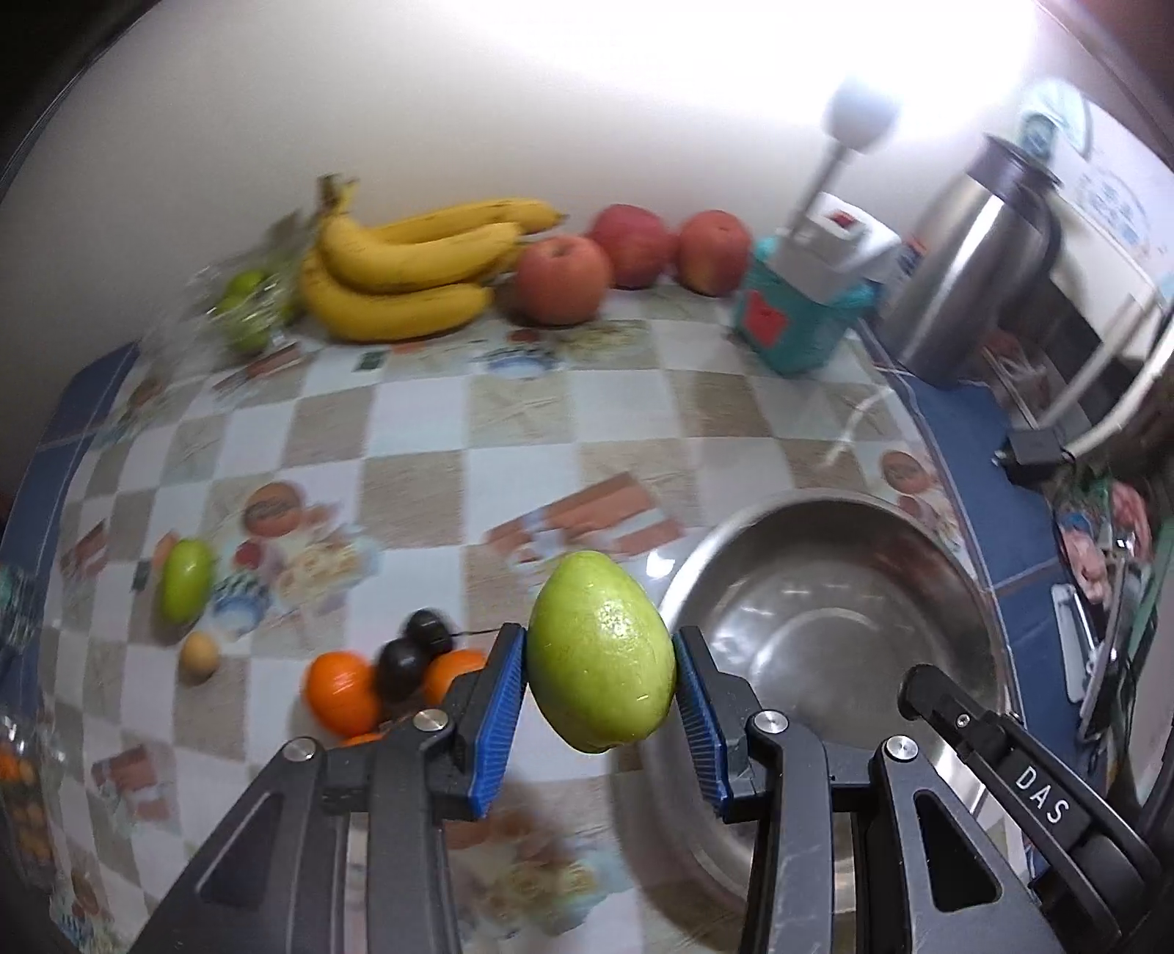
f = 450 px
the green pear-shaped fruit near (599, 632) ↔ the lamp near (808, 309) distance (cm)	27
the green pear-shaped fruit near (599, 632) width (cm)	4
camera-to-lamp near (808, 309) distance (cm)	26
farther target (the steel bowl near (844, 624), the green pear-shaped fruit near (599, 632))	steel bowl
